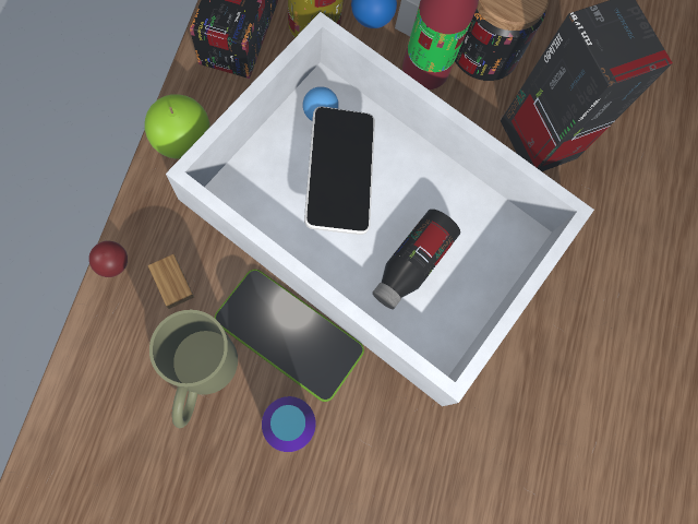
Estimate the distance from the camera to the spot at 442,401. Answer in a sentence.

The camera is 0.681 m from the spot at 442,401.

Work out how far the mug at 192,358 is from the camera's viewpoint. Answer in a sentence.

I'd estimate 0.693 m.

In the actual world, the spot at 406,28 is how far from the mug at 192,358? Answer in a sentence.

My estimate is 0.482 m.

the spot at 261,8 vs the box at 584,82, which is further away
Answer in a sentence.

The spot at 261,8 is the farther one.

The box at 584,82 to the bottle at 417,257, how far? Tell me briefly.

Just about 0.239 m.

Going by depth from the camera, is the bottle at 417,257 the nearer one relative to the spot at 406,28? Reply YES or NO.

YES.

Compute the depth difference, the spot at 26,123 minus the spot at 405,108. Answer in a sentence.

The spot at 26,123 is 0.813 m farther back.

